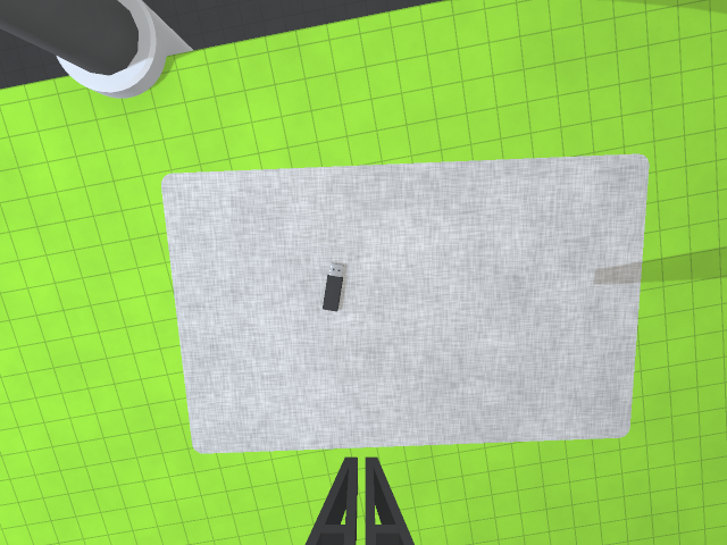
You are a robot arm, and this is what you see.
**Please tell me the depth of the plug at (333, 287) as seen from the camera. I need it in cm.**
About 36.5 cm

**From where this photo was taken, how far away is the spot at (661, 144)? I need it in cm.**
About 35.2 cm

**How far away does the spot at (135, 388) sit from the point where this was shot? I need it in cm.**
About 38.9 cm

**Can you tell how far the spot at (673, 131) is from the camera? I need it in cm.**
About 35.1 cm

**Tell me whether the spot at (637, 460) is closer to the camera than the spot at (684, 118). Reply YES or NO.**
NO

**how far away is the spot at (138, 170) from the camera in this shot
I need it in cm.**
About 35.5 cm

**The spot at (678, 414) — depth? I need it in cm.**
About 39.4 cm

